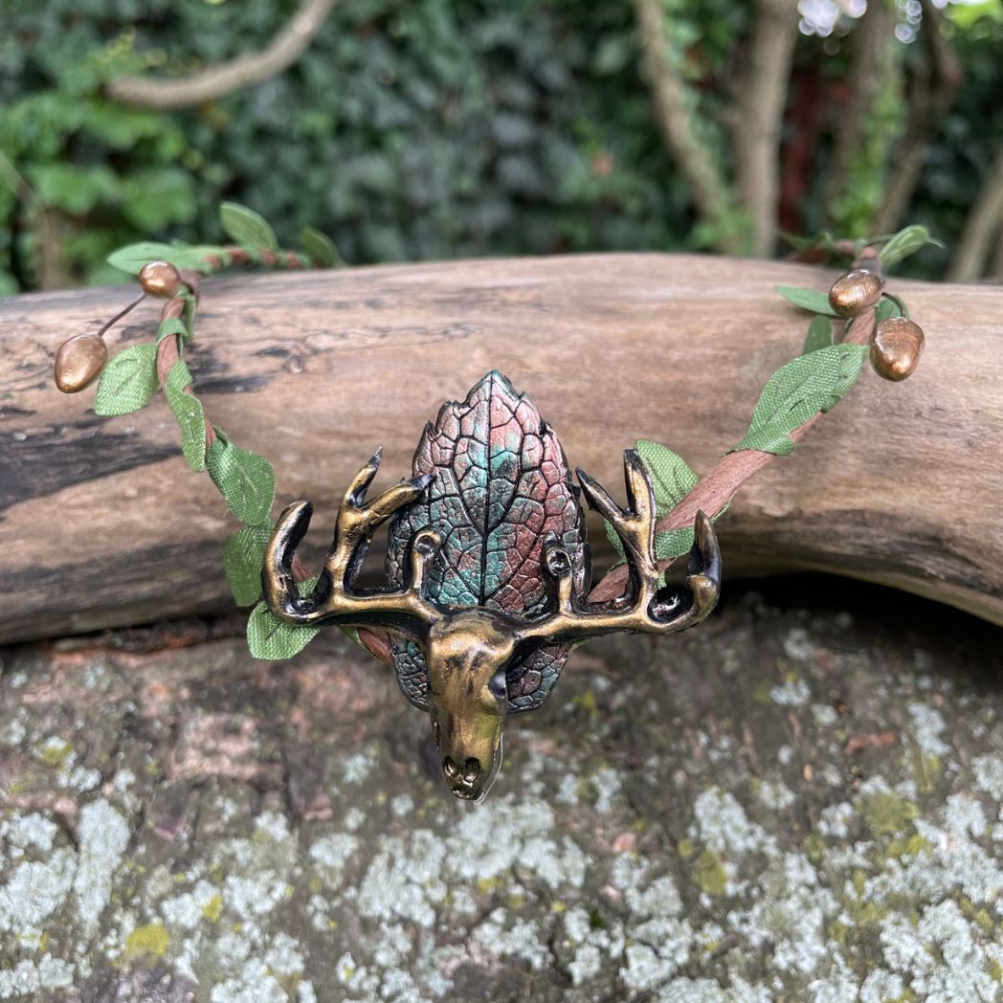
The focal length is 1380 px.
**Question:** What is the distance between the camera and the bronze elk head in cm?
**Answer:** roughly 24.6cm

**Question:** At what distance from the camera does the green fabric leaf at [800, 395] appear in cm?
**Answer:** roughly 24.7cm

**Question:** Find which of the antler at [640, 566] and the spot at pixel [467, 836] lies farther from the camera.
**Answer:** the spot at pixel [467, 836]

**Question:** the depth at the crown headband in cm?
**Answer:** roughly 24.5cm

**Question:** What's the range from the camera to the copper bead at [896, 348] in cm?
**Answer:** roughly 24.3cm

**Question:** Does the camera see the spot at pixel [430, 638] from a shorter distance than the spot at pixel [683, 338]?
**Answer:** yes

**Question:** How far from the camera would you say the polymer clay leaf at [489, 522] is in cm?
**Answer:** roughly 24.5cm

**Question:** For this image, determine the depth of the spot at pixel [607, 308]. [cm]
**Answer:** roughly 28.7cm

